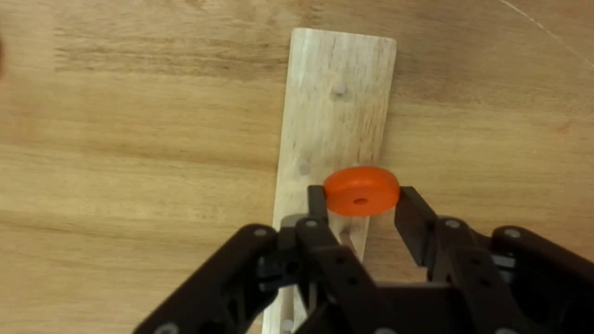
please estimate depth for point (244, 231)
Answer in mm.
Around 119 millimetres
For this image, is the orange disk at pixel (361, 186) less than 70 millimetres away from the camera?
No
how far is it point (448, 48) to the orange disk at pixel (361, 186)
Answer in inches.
Around 3.7 inches
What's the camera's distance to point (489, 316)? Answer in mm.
Around 74 millimetres
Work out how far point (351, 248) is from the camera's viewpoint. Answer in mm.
Around 194 millimetres
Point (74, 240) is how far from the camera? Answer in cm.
Around 19.7 centimetres
